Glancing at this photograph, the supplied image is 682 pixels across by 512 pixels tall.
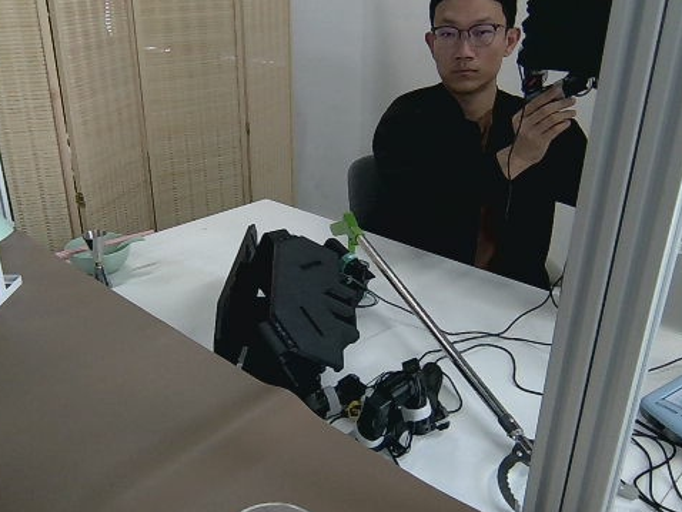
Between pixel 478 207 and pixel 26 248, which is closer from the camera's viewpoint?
pixel 26 248

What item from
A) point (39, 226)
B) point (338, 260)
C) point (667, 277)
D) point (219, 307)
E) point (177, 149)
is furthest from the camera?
point (177, 149)

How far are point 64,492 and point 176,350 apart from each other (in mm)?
279

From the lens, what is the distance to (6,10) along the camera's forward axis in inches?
60.92

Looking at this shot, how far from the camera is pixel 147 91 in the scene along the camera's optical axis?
2.08 metres

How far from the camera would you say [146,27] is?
201.2 cm

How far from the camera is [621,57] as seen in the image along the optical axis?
0.42 meters

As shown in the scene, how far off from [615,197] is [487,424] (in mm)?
554

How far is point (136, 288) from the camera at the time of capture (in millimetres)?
1290

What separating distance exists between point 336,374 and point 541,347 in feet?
1.17

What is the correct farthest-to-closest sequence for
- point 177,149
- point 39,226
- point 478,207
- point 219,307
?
point 177,149 > point 39,226 > point 478,207 > point 219,307

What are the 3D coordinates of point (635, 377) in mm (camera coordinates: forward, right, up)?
(473, 205, -85)

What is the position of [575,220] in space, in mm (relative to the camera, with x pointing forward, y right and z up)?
(467, 162, 24)

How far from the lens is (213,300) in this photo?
1248 mm

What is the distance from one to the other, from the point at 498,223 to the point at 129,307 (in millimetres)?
840

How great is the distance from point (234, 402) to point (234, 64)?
1.75m

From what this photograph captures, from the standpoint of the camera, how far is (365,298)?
126.6 centimetres

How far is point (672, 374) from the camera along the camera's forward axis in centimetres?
105.6

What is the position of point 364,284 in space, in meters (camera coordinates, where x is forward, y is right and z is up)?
(1.208, 0.042, -0.052)

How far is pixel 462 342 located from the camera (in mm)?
1133

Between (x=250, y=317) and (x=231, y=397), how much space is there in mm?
181

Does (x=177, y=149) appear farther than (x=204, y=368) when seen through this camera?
Yes

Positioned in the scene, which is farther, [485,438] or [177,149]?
[177,149]
